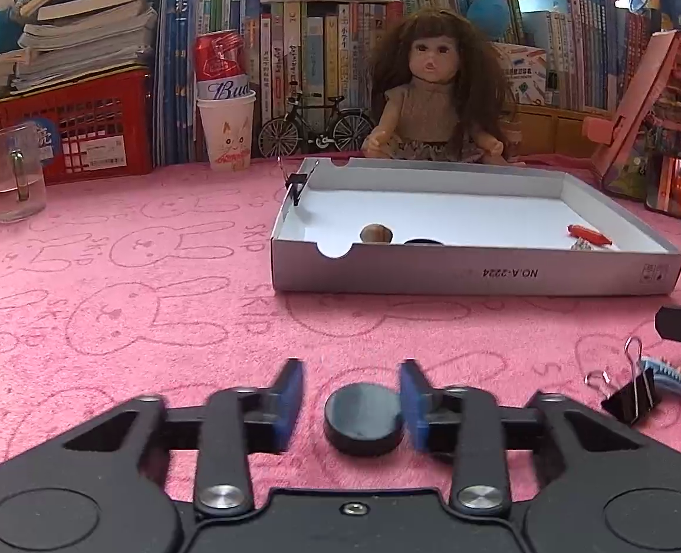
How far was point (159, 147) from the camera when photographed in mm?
575

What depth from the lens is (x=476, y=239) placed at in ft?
1.174

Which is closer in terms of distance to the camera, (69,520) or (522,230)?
(69,520)

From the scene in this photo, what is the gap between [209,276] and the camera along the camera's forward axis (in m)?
0.292

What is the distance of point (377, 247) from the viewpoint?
0.845 ft

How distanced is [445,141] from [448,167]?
0.111 metres

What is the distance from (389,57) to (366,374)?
46.3 centimetres

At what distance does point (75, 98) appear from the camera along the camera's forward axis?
49.3cm

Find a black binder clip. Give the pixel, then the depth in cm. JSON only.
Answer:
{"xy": [630, 393], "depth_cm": 17.1}

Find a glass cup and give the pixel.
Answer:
[14,175]

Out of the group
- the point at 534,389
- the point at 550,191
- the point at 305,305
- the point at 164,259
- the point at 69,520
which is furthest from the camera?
the point at 550,191

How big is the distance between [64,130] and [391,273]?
532 millimetres

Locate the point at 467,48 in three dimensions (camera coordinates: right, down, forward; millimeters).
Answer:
(160, -289, 489)

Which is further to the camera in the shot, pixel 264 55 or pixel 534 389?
pixel 264 55

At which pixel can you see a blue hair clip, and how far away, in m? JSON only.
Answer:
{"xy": [667, 377], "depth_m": 0.177}

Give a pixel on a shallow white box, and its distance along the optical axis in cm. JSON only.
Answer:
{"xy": [476, 275], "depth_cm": 26.5}

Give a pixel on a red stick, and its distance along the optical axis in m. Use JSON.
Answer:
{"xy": [591, 235], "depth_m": 0.351}

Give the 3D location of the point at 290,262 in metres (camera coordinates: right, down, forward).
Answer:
(-0.030, -0.008, 0.262)

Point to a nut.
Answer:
(377, 232)

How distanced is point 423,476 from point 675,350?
19.0 cm

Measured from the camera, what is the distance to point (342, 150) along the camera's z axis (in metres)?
0.617

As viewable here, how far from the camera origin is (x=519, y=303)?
0.870 feet

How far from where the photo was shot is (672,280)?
265 millimetres
